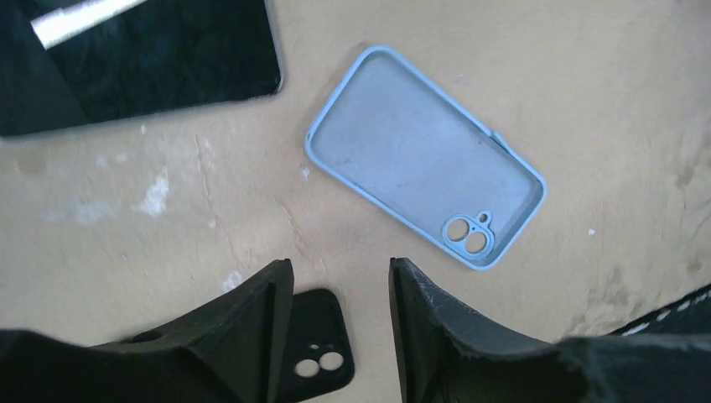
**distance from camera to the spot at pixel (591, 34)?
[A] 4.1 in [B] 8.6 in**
B

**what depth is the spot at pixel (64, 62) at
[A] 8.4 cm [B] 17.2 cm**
B

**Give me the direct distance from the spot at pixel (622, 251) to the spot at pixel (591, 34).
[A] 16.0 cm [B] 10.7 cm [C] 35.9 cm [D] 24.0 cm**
A

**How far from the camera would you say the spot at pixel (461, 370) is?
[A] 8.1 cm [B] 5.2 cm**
B

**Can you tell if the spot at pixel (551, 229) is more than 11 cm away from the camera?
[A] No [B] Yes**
B

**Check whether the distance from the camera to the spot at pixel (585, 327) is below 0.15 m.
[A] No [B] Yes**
A

